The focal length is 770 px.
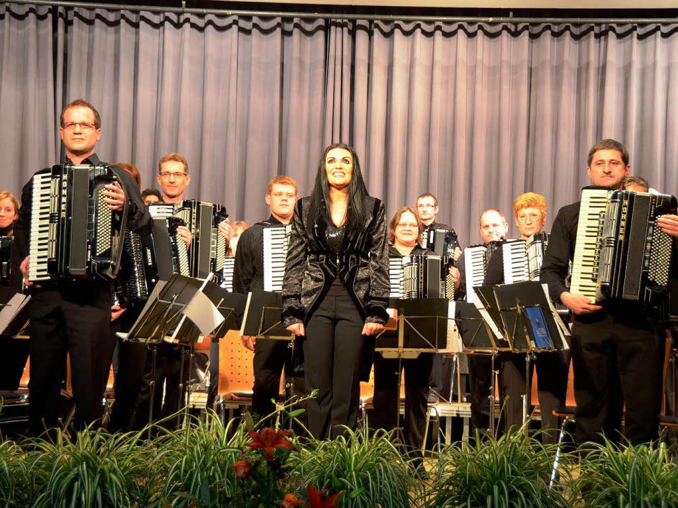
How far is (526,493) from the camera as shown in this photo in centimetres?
300

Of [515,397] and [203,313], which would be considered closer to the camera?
[203,313]

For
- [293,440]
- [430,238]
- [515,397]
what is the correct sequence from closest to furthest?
[293,440]
[515,397]
[430,238]

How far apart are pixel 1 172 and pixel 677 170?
846cm

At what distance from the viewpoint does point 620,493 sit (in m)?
2.90

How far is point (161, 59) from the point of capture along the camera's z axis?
9.95 m

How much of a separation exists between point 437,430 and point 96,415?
2.80m

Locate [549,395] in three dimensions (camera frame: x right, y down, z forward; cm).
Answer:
(151, 101, 552)

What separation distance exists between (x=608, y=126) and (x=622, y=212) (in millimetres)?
5894

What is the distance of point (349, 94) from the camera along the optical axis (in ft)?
32.9

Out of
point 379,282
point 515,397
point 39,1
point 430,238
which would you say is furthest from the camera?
point 39,1

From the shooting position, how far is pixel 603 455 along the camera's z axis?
11.3 feet

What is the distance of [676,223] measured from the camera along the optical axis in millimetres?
4168

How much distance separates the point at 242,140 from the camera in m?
10.0

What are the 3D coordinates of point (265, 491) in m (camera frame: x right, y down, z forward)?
(-0.24, 0.78, 2.53)

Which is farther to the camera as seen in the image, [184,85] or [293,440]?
[184,85]

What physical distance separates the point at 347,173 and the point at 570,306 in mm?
1459

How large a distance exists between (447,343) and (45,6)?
7.38 meters

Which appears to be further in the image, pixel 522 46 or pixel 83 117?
pixel 522 46

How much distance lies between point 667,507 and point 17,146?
8.99 m

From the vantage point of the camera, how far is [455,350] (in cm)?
554

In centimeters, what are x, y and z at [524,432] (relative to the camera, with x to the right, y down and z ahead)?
(82, 79, 343)

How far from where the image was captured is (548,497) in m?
2.97
